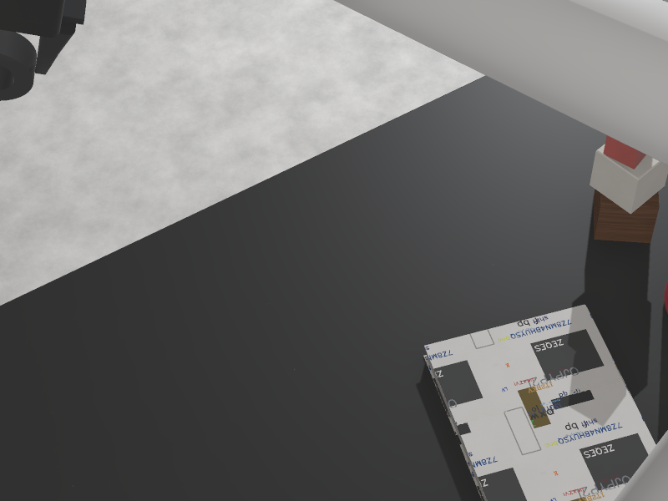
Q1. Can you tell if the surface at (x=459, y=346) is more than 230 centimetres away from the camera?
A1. No.

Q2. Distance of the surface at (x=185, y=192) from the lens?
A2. 215.0 centimetres.

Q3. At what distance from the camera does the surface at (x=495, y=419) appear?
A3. 100.5 centimetres.

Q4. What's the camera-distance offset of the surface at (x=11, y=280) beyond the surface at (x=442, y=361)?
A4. 101.8 centimetres.

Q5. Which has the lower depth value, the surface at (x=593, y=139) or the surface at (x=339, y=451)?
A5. The surface at (x=339, y=451).

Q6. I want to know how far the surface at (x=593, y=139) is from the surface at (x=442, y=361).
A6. 26.6 centimetres.

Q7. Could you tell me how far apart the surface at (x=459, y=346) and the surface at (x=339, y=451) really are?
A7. 11.9 centimetres.

